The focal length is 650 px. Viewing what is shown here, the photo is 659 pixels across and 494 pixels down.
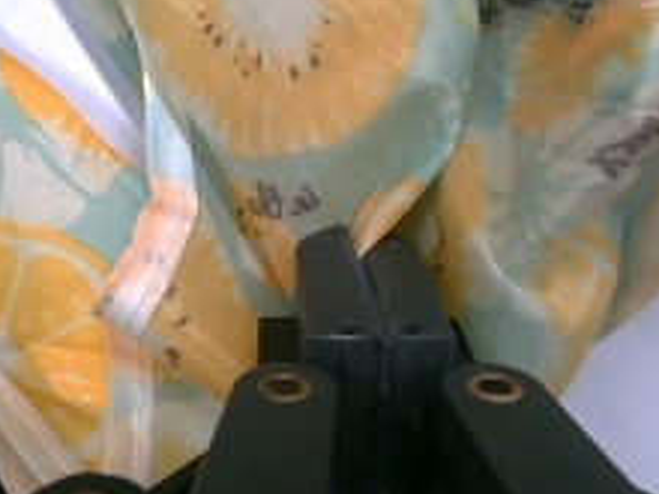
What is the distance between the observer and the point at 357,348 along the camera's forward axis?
7.7 cm

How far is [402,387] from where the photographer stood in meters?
0.077

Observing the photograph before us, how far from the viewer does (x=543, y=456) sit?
0.199ft

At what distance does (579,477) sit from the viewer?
0.058m

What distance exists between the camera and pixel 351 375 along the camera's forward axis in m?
0.077

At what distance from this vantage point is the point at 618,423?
0.121m

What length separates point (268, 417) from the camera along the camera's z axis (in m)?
0.065
